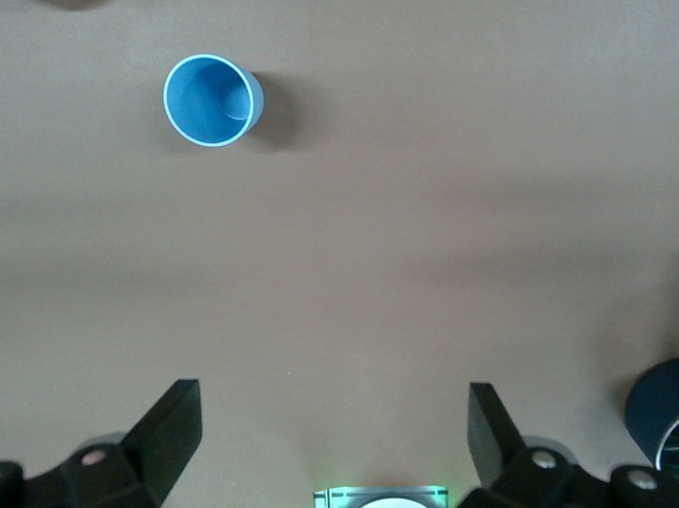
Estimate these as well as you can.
Is the cup at (213, 97) within a radius of 30 cm around the gripper fingertips? Return a boolean.
false
